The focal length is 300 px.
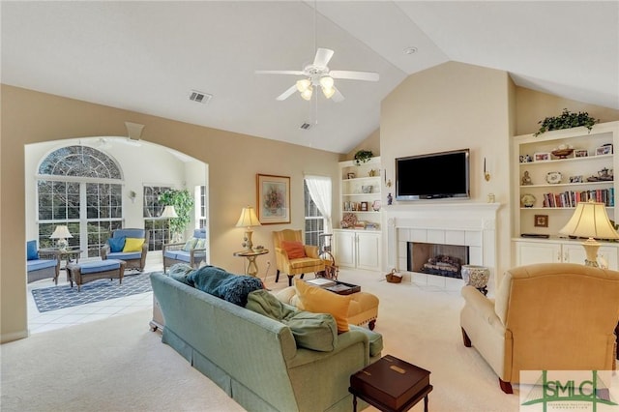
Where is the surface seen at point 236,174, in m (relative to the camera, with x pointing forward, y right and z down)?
(5.41, -1.31, -0.56)

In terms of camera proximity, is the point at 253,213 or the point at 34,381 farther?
the point at 253,213

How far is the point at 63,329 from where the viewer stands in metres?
3.62

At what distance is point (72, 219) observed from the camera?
6805mm

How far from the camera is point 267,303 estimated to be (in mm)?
2107

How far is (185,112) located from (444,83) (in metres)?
4.28

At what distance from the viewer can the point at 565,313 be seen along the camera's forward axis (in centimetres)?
212

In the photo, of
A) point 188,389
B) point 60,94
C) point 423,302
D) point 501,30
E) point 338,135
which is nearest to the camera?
point 188,389

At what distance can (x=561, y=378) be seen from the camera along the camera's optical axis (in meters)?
2.25

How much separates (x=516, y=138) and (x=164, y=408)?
5.56m

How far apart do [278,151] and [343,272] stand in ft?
9.61

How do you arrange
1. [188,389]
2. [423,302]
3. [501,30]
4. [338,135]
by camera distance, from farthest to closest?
1. [338,135]
2. [423,302]
3. [501,30]
4. [188,389]

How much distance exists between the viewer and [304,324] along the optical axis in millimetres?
1847

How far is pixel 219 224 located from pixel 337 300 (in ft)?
11.6

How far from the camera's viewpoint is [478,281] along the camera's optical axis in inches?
178

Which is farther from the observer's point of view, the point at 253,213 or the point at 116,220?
the point at 116,220

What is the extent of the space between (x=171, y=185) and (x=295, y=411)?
789cm

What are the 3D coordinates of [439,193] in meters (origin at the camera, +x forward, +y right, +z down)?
(5.17, 2.23, -0.21)

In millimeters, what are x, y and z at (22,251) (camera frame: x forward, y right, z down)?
(3393, -3227, 517)

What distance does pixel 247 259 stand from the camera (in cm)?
548

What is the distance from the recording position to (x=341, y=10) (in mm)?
3459

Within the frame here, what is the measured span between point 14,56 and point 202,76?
1.82 m

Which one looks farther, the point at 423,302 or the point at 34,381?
the point at 423,302
